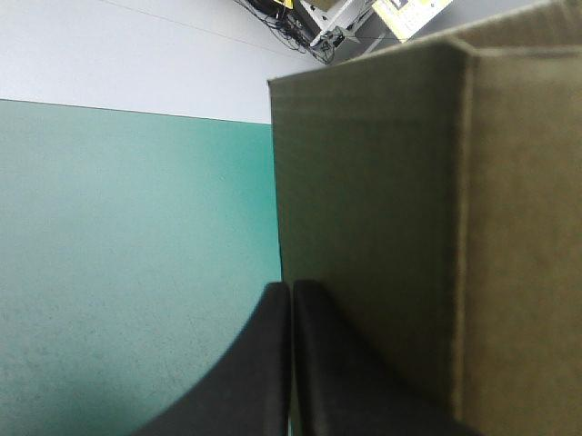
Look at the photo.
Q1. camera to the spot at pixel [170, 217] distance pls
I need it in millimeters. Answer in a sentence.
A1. Measured from the camera, the spot at pixel [170, 217] is 628 mm away.

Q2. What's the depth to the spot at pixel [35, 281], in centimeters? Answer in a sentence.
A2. The spot at pixel [35, 281] has a depth from the camera of 45.3 cm.

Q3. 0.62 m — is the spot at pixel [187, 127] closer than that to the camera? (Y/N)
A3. N.

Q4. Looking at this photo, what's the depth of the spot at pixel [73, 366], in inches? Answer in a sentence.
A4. The camera sees the spot at pixel [73, 366] at a depth of 16.7 in.

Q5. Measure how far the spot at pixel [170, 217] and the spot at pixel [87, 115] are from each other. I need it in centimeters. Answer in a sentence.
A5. The real-world distance between the spot at pixel [170, 217] and the spot at pixel [87, 115] is approximately 19.4 cm.

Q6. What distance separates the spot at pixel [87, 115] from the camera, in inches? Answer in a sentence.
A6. From the lens, the spot at pixel [87, 115] is about 25.8 in away.

